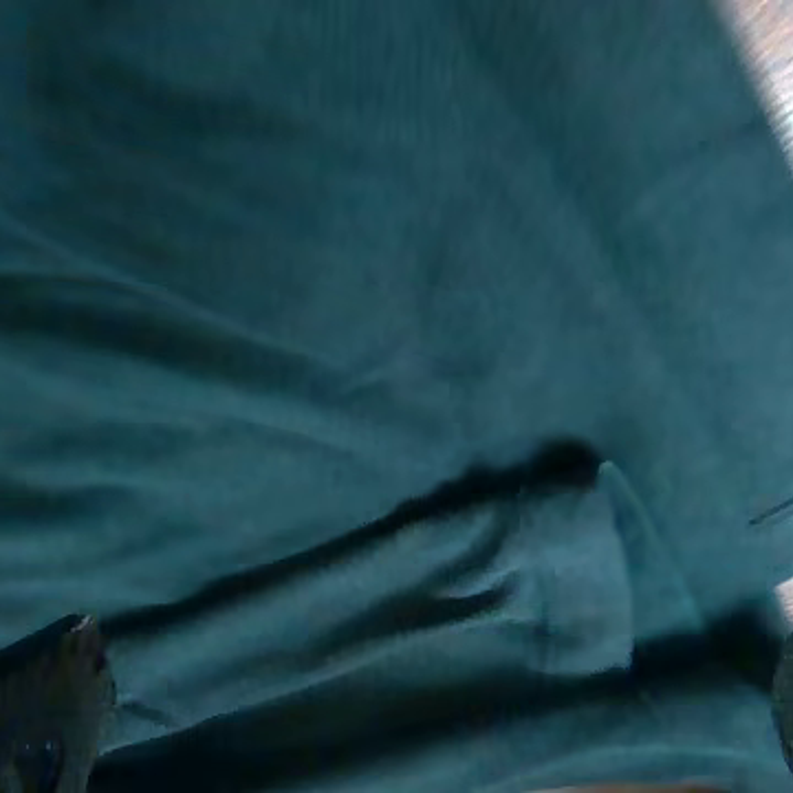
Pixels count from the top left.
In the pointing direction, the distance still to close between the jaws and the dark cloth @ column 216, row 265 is 100 mm.
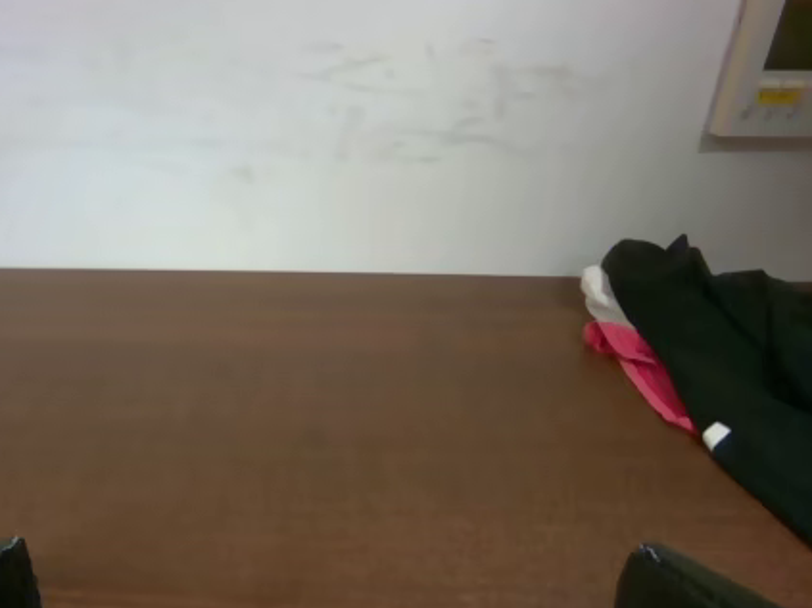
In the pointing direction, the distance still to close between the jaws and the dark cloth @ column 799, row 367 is 295 mm.
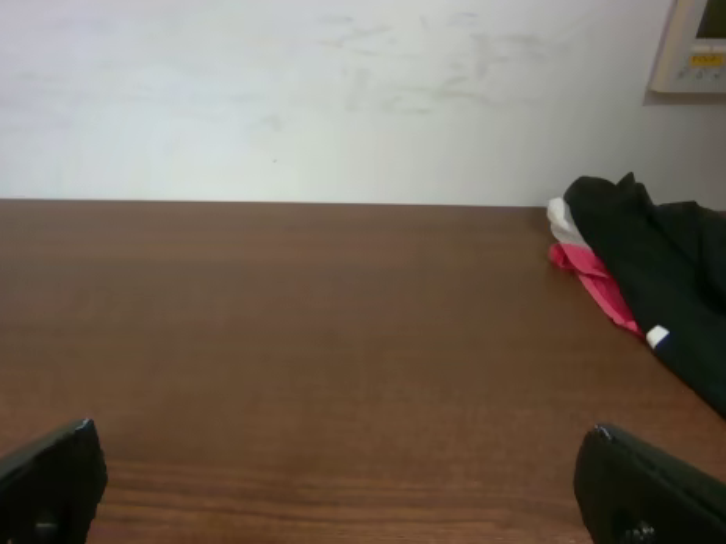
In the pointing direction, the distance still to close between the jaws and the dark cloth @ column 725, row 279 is 295 mm.
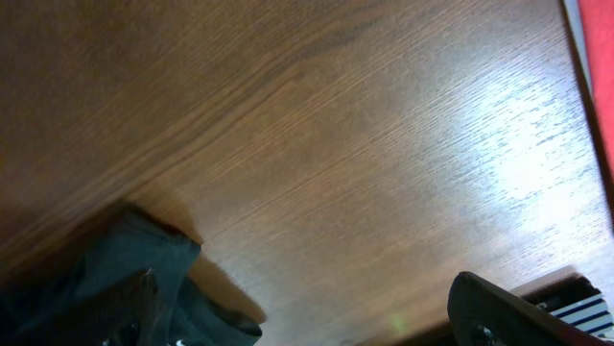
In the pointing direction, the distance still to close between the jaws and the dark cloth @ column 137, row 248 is 160 mm.
